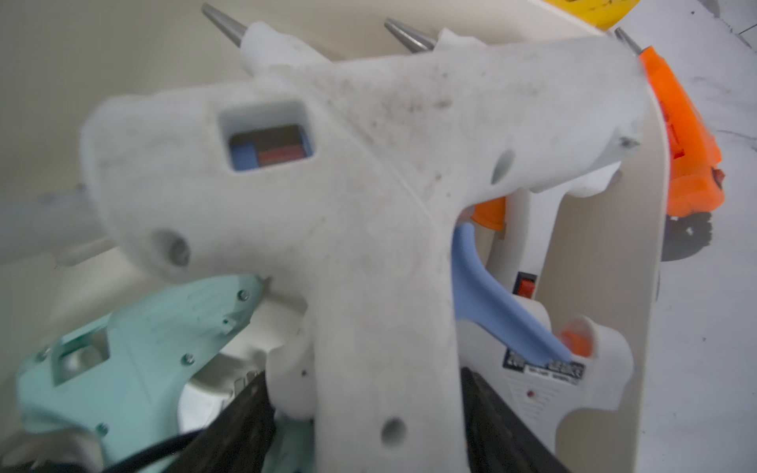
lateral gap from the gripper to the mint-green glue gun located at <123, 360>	Left by 101 millimetres.
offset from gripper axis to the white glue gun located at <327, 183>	Left by 9 millimetres; up by 72 millimetres.
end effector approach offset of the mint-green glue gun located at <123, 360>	12 millimetres.
